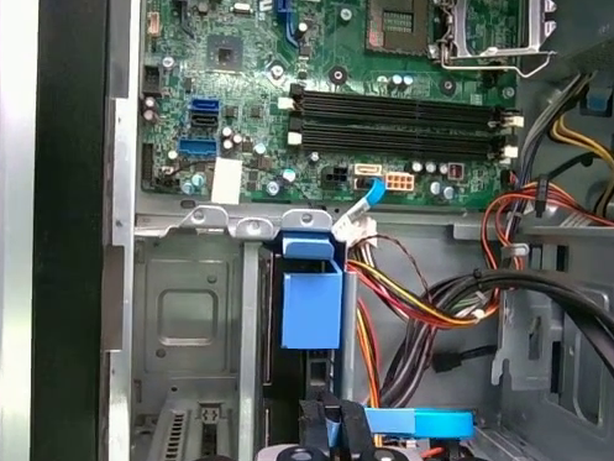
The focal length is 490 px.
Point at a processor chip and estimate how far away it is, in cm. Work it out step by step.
Position in the image: (398, 25)
Edge pixels: (368, 20), (427, 23)
Size in pixels = √((427 - 368)² + (23 - 20)²) = 59 px
Actual size ≈ 4.1 cm
Depth = focal length × actual size / size in pixels = 490 × 4.1 / 59 = 34.1 cm
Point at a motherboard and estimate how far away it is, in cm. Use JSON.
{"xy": [293, 66], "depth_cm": 31.3}
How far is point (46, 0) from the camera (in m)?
0.140
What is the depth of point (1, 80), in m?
0.302
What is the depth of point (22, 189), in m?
0.306
